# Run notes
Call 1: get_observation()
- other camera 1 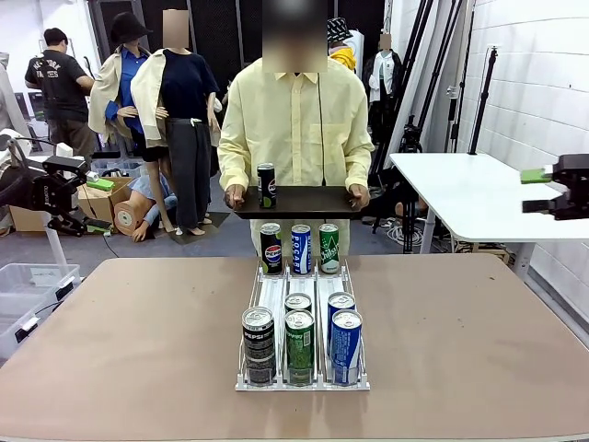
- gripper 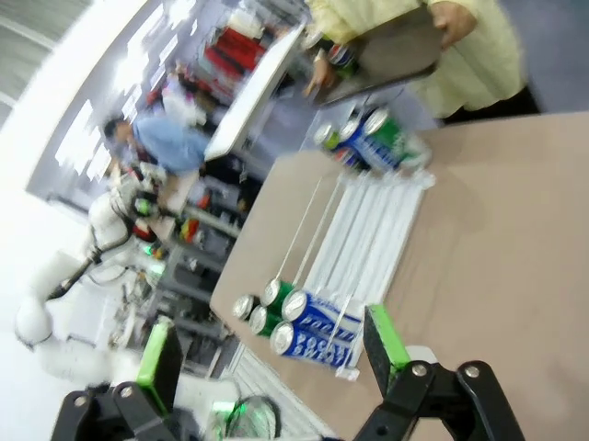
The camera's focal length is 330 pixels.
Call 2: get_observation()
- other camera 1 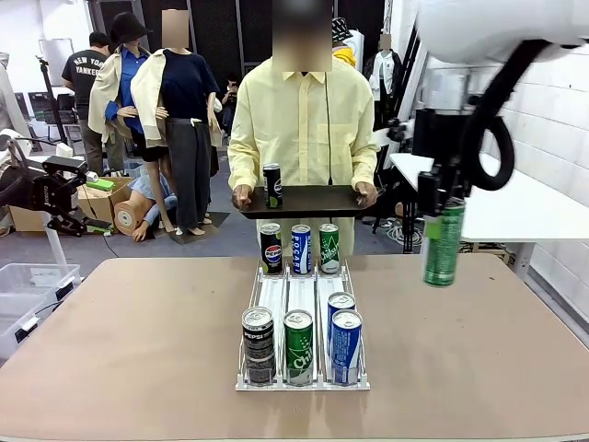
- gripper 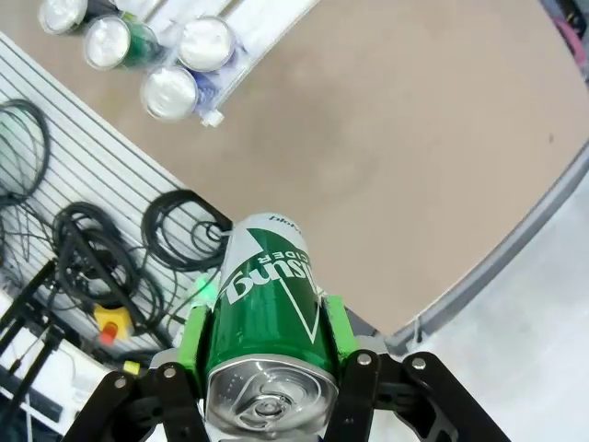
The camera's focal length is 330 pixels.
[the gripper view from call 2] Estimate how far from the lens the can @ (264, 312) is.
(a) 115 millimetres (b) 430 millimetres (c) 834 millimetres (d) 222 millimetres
a
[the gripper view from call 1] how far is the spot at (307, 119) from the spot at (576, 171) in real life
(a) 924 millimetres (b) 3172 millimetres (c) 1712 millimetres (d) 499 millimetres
b
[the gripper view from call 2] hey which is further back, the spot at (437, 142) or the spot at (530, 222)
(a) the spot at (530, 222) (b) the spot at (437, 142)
a
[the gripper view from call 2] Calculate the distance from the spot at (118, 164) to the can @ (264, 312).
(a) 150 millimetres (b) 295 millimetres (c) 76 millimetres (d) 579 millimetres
d
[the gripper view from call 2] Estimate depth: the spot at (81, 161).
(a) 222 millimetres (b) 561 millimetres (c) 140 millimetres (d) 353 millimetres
b
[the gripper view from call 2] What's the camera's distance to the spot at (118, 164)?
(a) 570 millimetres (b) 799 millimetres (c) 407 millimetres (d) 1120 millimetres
a
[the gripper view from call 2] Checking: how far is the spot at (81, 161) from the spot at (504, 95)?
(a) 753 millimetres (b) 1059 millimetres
a
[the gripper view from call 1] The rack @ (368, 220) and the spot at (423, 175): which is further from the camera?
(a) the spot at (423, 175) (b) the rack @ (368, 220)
b
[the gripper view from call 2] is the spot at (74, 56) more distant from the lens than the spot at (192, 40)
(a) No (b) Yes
b
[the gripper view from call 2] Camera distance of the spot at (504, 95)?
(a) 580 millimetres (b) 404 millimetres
b
